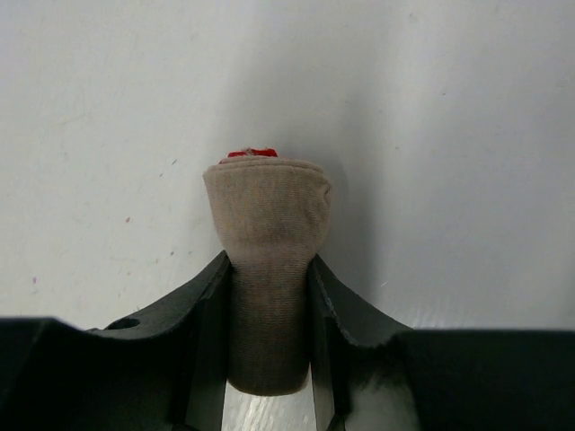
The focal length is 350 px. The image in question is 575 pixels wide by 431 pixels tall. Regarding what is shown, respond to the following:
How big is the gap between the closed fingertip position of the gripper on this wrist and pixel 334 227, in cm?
3.4

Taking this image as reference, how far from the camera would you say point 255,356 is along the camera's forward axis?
120 mm

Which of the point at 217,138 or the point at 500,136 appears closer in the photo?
the point at 500,136

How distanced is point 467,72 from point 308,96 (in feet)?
0.236

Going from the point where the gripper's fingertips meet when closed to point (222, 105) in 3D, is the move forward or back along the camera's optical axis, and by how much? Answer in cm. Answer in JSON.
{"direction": "forward", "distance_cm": 3.0}

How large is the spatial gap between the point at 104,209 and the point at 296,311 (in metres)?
0.126

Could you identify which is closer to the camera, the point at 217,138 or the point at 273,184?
the point at 273,184

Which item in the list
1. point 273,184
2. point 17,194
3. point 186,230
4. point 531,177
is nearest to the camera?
point 273,184

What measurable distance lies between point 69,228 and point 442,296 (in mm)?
193

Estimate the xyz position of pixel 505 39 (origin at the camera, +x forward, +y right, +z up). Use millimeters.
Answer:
(154, 97, 79)

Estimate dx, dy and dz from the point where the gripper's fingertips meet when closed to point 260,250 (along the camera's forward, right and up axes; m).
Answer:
(-0.025, -0.003, 0.006)

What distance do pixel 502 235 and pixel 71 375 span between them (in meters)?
0.158

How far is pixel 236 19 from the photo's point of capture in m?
0.181

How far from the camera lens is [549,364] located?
1.25 inches

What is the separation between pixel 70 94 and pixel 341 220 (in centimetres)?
16.9

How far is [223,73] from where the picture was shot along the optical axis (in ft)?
0.591

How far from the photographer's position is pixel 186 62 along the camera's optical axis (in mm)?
185

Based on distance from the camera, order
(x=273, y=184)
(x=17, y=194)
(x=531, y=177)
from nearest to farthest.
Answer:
(x=273, y=184)
(x=531, y=177)
(x=17, y=194)

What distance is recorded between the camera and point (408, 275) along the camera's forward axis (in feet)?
0.504

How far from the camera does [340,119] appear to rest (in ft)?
0.544

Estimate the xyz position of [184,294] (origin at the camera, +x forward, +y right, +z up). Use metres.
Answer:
(0.096, -0.028, -0.021)

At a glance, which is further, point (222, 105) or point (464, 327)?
point (222, 105)

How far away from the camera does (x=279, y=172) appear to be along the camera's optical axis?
126 millimetres

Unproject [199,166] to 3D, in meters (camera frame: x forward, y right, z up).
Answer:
(0.179, -0.044, 0.026)

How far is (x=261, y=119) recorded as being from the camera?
0.570ft

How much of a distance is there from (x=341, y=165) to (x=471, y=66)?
0.236ft

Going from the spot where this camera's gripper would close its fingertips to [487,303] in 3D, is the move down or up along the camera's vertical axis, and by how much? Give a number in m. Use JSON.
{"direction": "down", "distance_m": 0.019}
